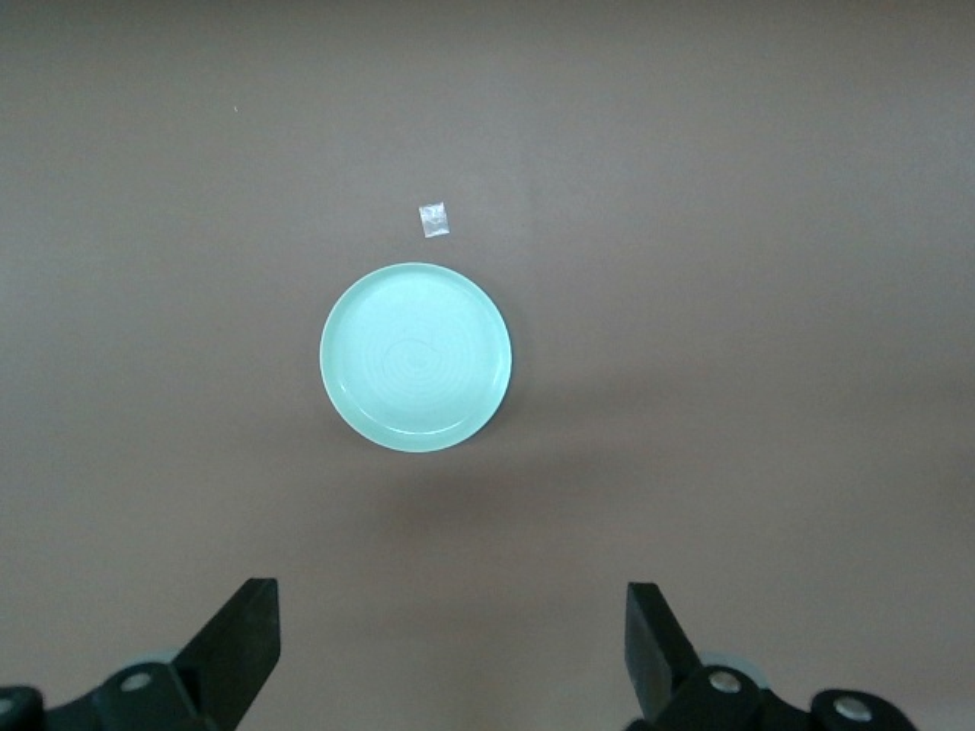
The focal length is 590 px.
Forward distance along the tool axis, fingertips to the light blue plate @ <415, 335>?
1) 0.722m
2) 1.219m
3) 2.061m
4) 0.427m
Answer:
4)
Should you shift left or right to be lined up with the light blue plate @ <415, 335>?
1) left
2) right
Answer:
1)
